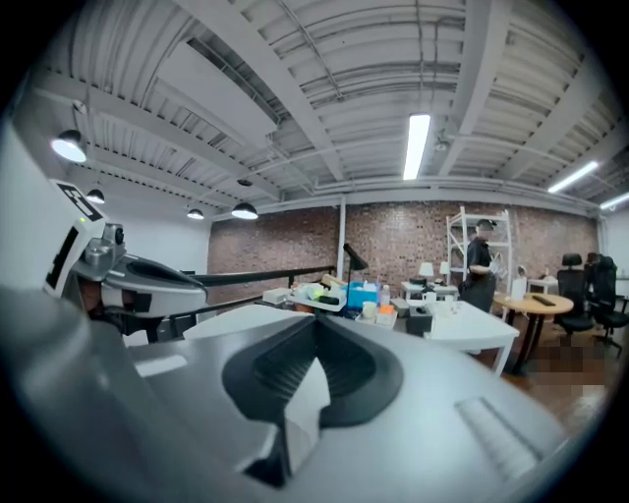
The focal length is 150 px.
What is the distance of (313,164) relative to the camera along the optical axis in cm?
272.7

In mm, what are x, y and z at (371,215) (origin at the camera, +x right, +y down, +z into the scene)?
(1147, -608, 2961)

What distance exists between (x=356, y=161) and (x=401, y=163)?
2.862 feet

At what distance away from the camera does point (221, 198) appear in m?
4.181

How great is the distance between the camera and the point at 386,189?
9.338 feet

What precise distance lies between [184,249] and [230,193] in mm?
2893

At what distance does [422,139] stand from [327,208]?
2.434 metres

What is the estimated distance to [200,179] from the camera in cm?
318.0

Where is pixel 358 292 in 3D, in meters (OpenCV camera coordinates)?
(0.331, 0.375, 1.110)

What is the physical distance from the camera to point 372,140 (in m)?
1.529

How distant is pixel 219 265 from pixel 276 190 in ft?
11.993

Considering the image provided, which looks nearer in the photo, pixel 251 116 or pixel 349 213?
pixel 251 116

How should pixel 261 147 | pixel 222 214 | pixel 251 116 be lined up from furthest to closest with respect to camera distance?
1. pixel 222 214
2. pixel 261 147
3. pixel 251 116

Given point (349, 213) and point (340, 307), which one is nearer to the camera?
point (340, 307)

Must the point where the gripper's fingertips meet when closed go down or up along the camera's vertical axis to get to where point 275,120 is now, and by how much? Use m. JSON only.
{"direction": "up", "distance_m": 1.577}

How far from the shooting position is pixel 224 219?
17.040 feet

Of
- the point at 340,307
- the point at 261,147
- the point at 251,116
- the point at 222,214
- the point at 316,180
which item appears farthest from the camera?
the point at 222,214

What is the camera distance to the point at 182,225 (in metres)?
4.342

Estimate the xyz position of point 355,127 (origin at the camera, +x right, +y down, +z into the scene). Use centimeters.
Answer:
(55.5, -167.0, 174.2)

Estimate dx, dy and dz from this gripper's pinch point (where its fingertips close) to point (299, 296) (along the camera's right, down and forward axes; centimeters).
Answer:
(-10.9, 30.2, 87.4)

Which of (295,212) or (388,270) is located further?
(295,212)

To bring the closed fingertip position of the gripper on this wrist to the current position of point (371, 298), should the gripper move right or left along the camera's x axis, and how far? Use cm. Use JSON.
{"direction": "right", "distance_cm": 43.8}

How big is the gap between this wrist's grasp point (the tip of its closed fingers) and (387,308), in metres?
0.910

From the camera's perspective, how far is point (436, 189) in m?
2.393

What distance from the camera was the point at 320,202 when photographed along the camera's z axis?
3471 mm

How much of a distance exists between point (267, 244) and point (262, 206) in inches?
42.89

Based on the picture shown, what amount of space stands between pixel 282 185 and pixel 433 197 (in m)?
3.528
